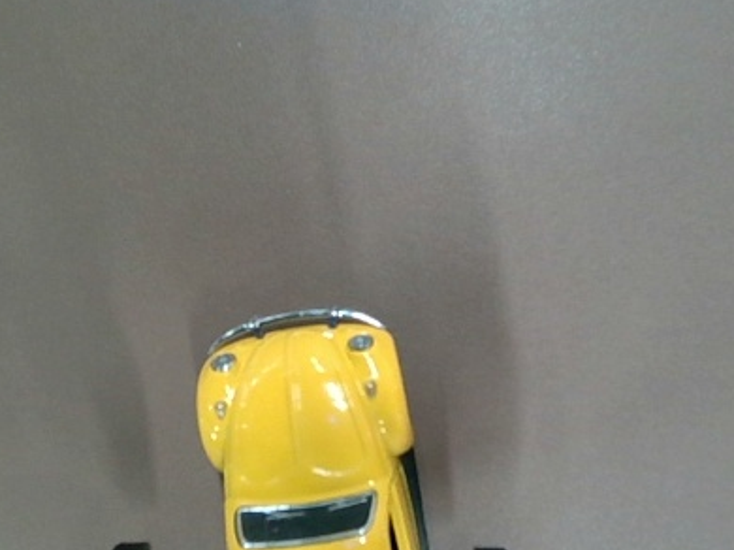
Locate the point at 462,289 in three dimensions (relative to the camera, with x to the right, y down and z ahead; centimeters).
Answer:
(2.3, 0.4, 17.6)

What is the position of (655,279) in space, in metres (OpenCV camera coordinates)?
(0.069, 0.001, 0.173)

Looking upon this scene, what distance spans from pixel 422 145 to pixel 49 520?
13.3 cm

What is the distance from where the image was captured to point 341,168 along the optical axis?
17.7 cm

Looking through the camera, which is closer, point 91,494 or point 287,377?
point 287,377

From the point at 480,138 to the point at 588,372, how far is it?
62 millimetres

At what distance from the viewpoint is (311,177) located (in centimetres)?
17.7

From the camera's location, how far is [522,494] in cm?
17.7

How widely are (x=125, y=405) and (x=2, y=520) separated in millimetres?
45

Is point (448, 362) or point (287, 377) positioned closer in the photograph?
point (287, 377)

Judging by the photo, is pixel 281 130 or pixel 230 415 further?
pixel 281 130

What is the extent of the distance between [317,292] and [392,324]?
2.0 cm

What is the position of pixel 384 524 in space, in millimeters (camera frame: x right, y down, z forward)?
(4, 51, 146)

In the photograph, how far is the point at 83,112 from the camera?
0.179 metres

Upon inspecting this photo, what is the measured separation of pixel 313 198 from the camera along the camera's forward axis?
177mm

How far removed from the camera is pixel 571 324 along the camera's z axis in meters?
0.175

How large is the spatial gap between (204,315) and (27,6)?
86 millimetres

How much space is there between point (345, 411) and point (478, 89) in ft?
0.270

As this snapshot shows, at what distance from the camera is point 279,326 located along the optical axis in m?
0.178

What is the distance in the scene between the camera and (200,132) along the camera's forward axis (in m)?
0.178

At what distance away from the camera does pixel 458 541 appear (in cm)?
17.8
